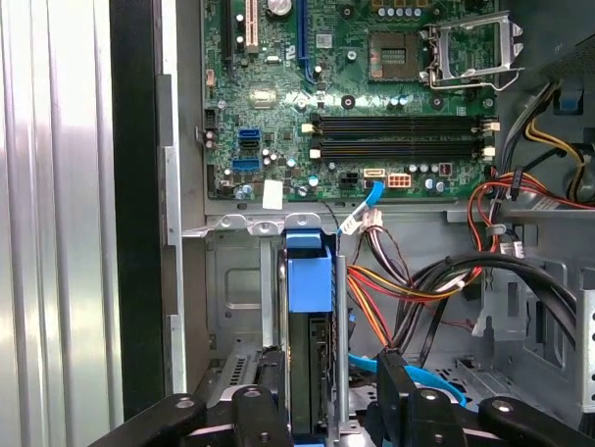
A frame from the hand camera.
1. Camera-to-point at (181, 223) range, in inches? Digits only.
7.0
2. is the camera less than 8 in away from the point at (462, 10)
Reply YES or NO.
NO
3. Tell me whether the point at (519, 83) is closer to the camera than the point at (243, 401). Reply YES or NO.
NO
